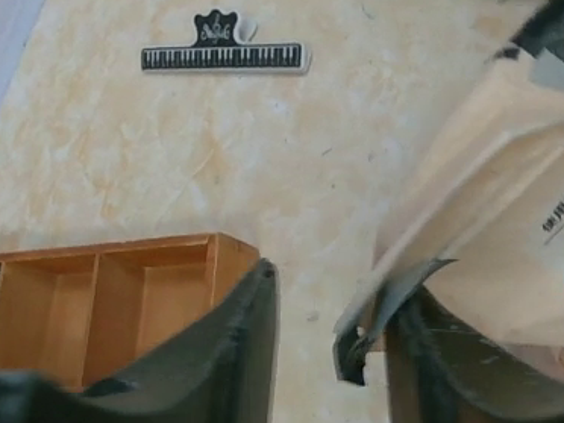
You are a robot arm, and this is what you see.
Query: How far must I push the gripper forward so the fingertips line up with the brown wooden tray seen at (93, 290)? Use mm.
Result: Approx. 107mm.
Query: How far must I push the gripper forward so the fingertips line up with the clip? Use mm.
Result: Approx. 273mm.
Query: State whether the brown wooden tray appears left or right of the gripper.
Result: Left.
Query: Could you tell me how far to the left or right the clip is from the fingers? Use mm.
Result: 77mm left.
